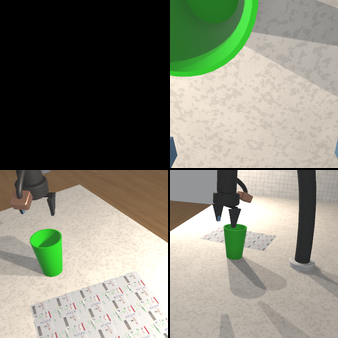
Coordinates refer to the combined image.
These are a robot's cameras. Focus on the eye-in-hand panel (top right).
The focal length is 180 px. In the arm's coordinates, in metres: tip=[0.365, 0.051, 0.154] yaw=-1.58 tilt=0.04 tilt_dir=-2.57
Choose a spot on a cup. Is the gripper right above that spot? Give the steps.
Cup: at (182, 20)
Spot straight below the gripper: (252, 57)
Offset right in the picture ≈ -0.062 m
Offset up in the picture ≈ 0.046 m
Picture right, in the arm's axes = (cos(yaw), sin(yaw)) = (cos(-1.58), sin(-1.58)) = (-0.009, -1.000)
Picture up, in the arm's axes = (-sin(yaw), cos(yaw)) = (1.000, -0.009)
Move = offset right · picture right + offset up · picture up = -0.062 · (-0.009, -1.000) + 0.046 · (1.000, -0.009) = (0.047, 0.062) m
New position = tip + move = (0.365, 0.051) + (0.047, 0.062) = (0.412, 0.113) m
Distance to move = √(0.047² + 0.062²) = 0.078 m
Lined up (within 0.02 m)? 0.078 ≥ 0.02, so no
